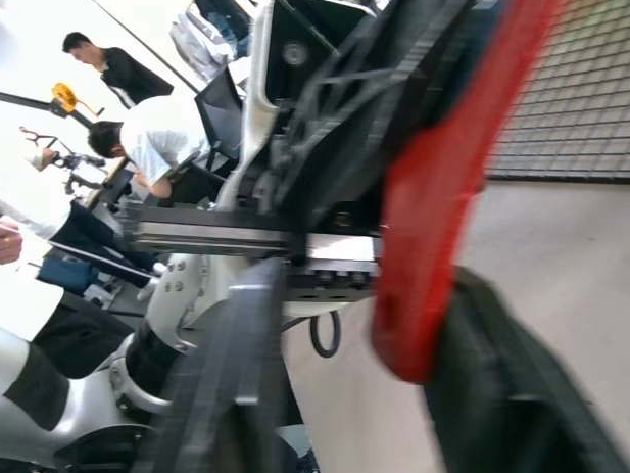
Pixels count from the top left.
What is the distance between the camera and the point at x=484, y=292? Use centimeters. It's roughly 7.0 centimeters from the lens.
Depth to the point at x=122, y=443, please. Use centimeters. 24.8 centimeters from the camera.
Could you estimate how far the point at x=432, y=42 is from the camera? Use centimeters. The depth is 6.1 centimeters.
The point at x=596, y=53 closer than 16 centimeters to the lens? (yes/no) no
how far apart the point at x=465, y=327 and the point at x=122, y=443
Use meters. approx 0.261 meters
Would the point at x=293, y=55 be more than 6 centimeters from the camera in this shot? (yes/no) yes
